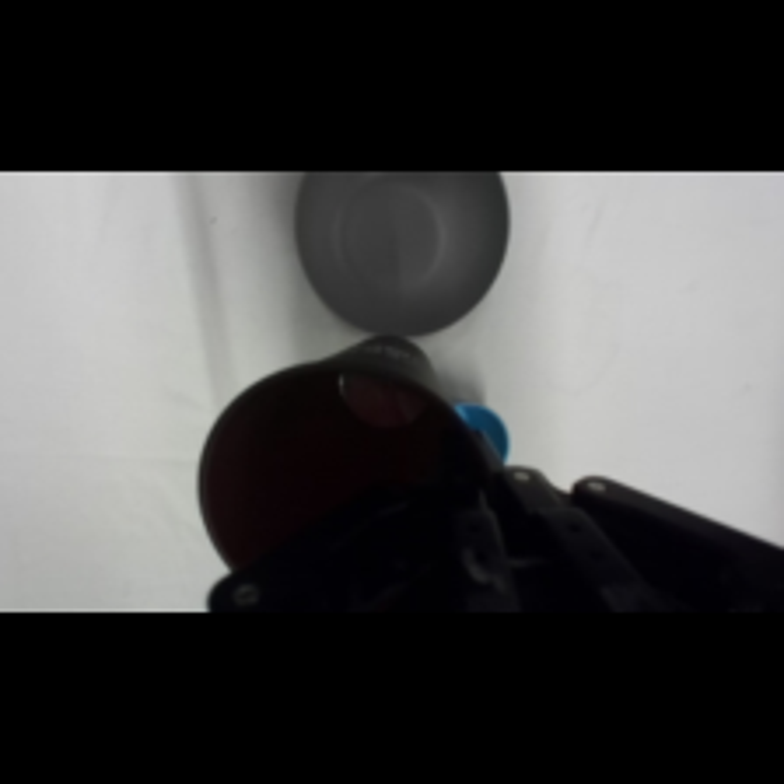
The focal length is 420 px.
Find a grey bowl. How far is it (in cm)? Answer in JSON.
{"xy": [400, 243], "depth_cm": 39.4}
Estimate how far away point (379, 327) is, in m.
0.369
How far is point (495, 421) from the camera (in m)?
0.369
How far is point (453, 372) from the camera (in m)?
0.434
